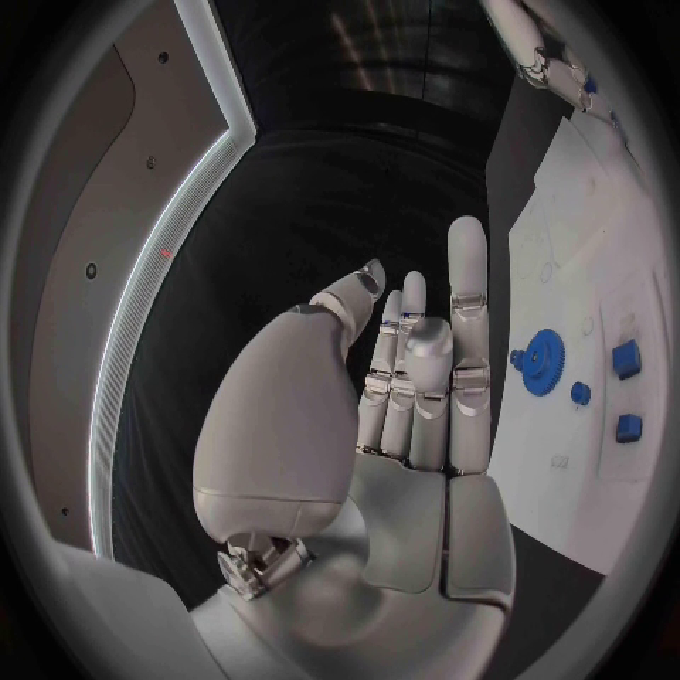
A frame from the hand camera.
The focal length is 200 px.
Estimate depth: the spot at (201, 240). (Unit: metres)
0.936
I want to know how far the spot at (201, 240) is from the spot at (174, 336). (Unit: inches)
20.1
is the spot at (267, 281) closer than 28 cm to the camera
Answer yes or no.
No.
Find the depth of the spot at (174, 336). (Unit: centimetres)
76.3
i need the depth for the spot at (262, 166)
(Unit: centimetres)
100.6
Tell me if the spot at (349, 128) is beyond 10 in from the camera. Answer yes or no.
Yes.
